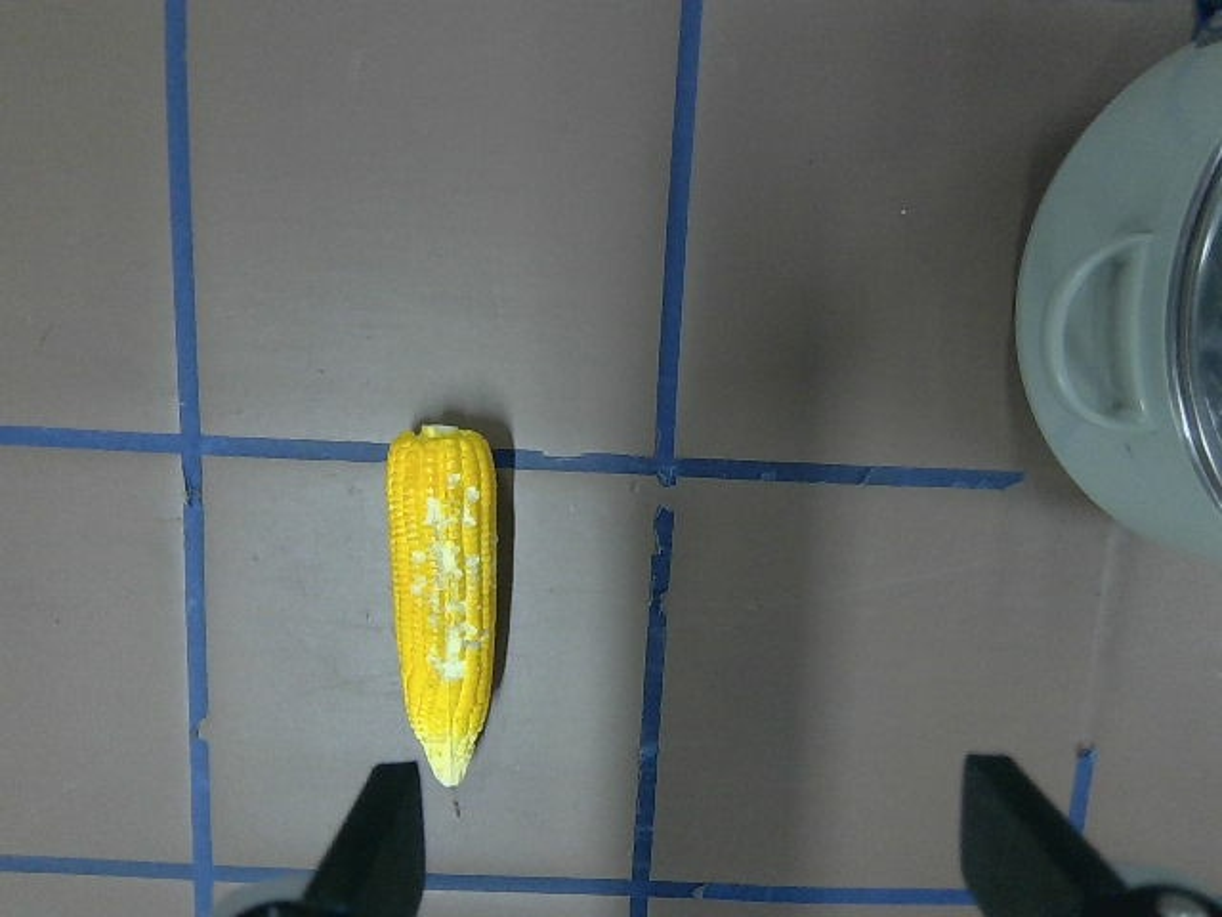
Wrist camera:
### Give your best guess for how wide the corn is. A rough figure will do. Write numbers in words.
Two inches.

